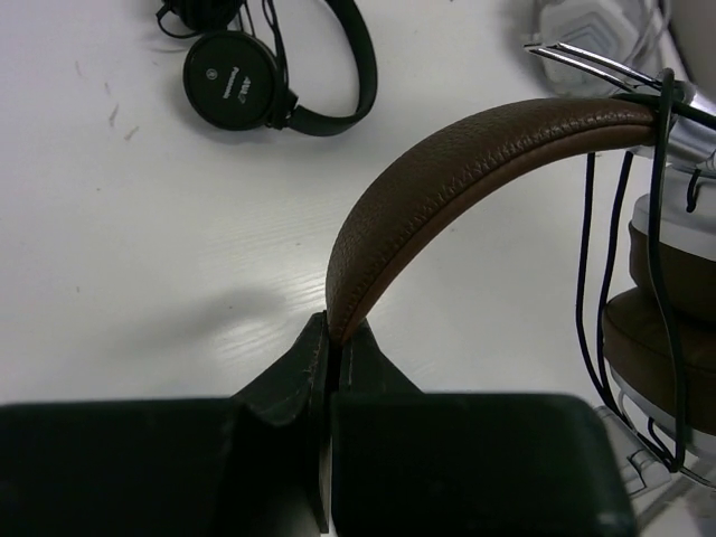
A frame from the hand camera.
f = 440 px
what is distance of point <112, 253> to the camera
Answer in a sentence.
It's 293mm away.
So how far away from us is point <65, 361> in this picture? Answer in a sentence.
The camera is 271mm from point <65, 361>.
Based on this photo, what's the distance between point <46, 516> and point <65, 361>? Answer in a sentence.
The distance is about 295mm.
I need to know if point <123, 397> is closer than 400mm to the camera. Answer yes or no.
Yes
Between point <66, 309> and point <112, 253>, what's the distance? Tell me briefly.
About 45mm.
